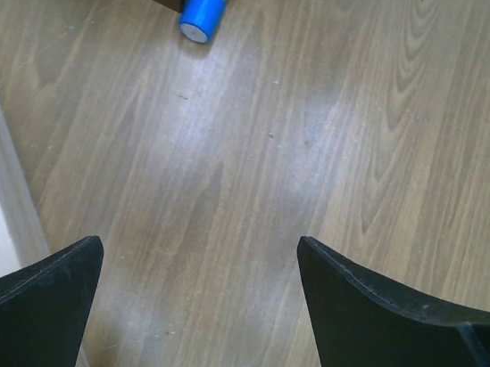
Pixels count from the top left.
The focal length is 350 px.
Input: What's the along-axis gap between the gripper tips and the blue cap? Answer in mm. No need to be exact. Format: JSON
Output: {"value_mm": 189}
